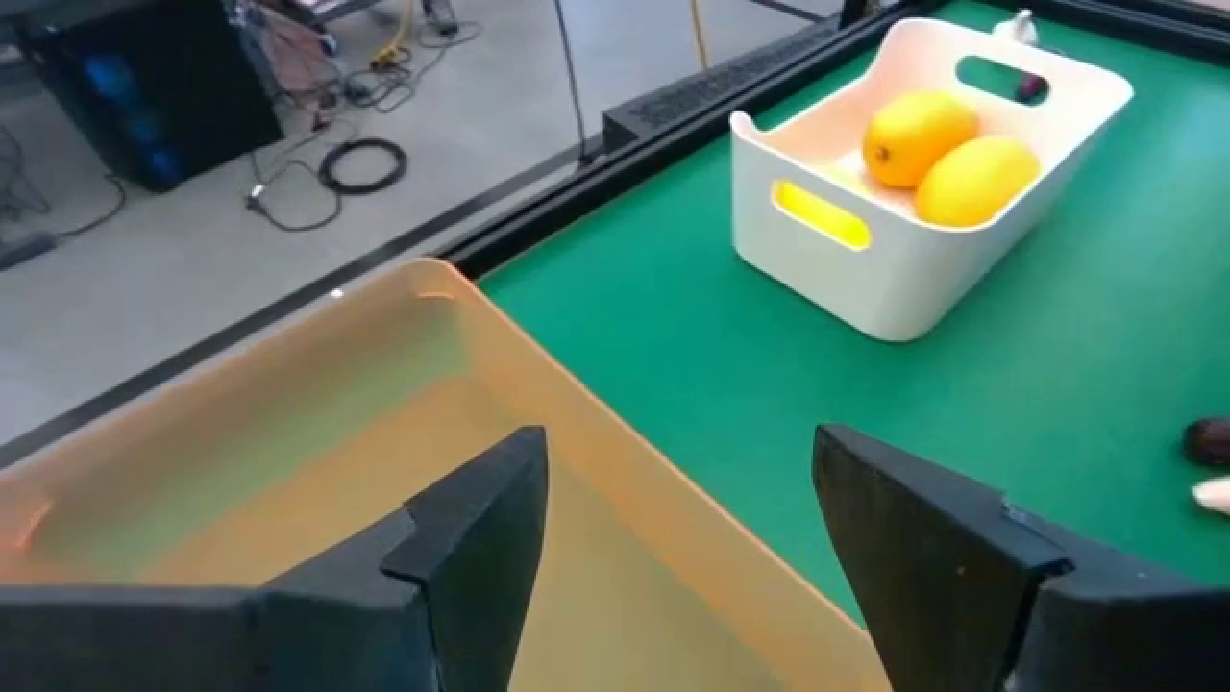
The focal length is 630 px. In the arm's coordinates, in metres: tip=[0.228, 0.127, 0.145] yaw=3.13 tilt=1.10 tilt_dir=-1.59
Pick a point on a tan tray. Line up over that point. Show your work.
Tan tray: pixel (258, 462)
Where the gripper would land: below the picture
Offset right in the picture ≈ -0.169 m
Offset up in the picture ≈ 0.091 m
Picture right, in the arm's axes = (cos(yaw), sin(yaw)) = (cos(3.13), sin(3.13)) = (-1.000, 0.012)
Picture up, in the arm's axes = (-sin(yaw), cos(yaw)) = (-0.012, -1.000)
Move = offset right · picture right + offset up · picture up = -0.169 · (-1.000, 0.012) + 0.091 · (-0.012, -1.000) = (0.168, -0.093) m
Target = tip + move = (0.228, 0.127) + (0.168, -0.093) = (0.396, 0.034) m
Distance to move = √(0.168² + (-0.093)²) = 0.192 m
Lined up to begin with (within 0.02 m)? 0.192 ≥ 0.02, so no
